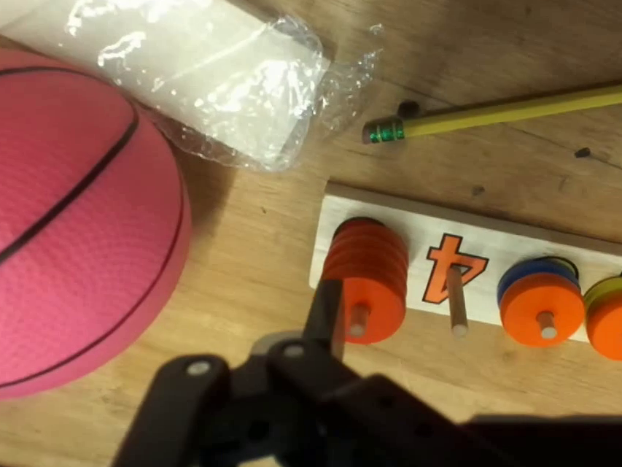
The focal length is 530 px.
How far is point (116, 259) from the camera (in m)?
0.17
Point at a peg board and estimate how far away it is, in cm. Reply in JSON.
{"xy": [497, 244], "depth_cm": 24.7}
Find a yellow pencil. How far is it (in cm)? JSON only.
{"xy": [390, 128], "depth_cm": 22.3}
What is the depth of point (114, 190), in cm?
16.8
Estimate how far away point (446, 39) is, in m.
0.21
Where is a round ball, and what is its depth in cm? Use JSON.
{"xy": [56, 222], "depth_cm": 15.3}
